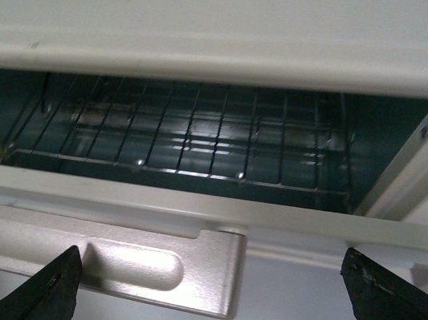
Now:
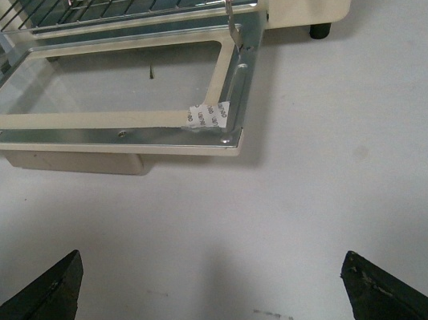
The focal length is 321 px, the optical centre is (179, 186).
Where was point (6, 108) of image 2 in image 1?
out of view
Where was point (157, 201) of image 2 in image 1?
out of view
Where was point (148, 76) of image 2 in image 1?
hidden
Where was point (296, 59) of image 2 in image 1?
hidden
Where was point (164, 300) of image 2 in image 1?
out of view
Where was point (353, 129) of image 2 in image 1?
out of view
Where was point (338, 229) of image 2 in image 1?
out of view
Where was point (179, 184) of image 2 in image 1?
out of view
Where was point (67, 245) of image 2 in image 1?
out of view
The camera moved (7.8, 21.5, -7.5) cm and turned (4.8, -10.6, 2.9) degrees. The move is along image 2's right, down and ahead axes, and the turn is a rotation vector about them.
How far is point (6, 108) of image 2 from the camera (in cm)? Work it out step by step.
In image 1: out of view, so can't triangulate
Depth ≈ 31.8 cm
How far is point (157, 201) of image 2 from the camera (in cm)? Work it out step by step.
In image 1: out of view, so can't triangulate
Depth ≈ 24.2 cm
